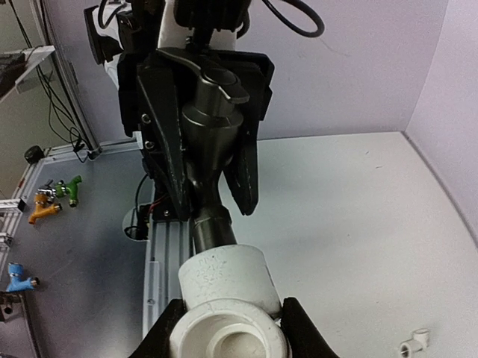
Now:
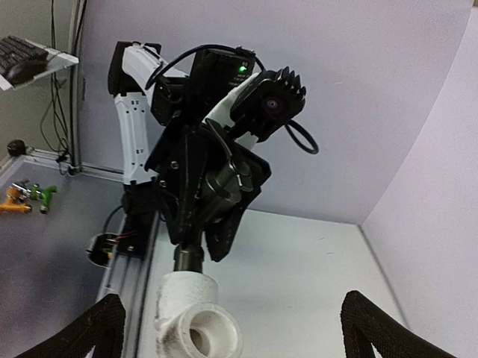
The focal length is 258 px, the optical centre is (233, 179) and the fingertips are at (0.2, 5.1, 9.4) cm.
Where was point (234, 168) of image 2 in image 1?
[209, 81]
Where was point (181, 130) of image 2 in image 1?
[137, 73]
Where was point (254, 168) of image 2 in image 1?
[249, 70]
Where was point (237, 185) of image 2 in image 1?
[225, 101]
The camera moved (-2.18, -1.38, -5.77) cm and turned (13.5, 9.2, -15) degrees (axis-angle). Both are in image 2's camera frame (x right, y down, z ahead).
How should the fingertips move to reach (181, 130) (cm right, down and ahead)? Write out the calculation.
Same point in image 1: (137, 73)
Lens distortion: large, but it has little effect on this depth
With the camera's turn undone = (137, 73) rotated by (-13.5, -9.2, 15) degrees = (120, 108)
Shift in x = 120 - 181 = -61 px
Pixels from centre = 120 - 233 = -113 px
Depth = (focal length * move right - pixels from centre * move ahead) / shift = (258 * (-2.18) - (-113) * (-5.77)) / (-61) = (-562.44 - 652.01) / (-61) = -1214.45 / (-61) = 19.9 cm
Right of the camera = (x - centre x) * depth / focal length = (181 - 233) * 19.9 / 258 = -4.0 cm
Down from the camera = (y - centre y) * depth / focal length = (130 - 179) * 19.9 / 258 = -3.8 cm
From the fingertips = (right, down, depth) - fingertips = (-4.0, -3.8, 19.9) - (0.2, 5.1, 9.4) = (-4.2, -8.9, 10.5) cm
Between the fingers? no
